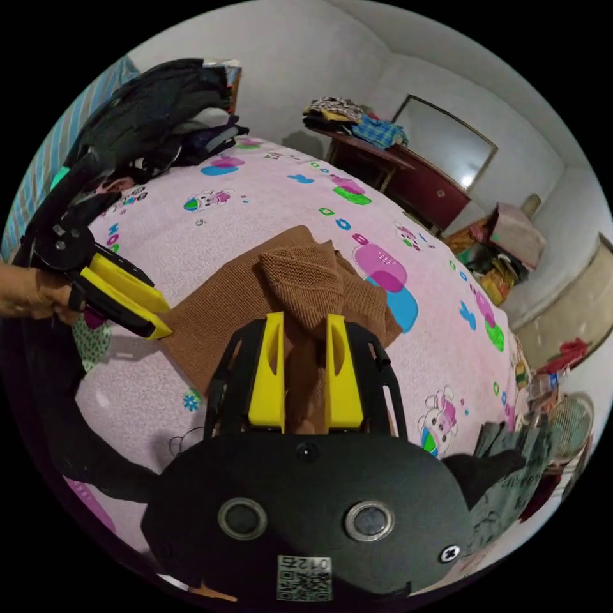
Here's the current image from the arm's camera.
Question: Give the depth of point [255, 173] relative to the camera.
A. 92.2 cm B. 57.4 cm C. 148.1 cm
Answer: B

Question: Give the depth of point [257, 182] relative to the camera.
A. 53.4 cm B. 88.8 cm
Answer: A

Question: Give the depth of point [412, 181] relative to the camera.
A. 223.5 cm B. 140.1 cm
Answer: A

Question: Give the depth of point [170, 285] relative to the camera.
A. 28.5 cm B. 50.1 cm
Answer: A

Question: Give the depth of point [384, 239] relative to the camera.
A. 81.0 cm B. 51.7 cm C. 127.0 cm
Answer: B

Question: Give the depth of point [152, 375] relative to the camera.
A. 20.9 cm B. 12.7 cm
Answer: A

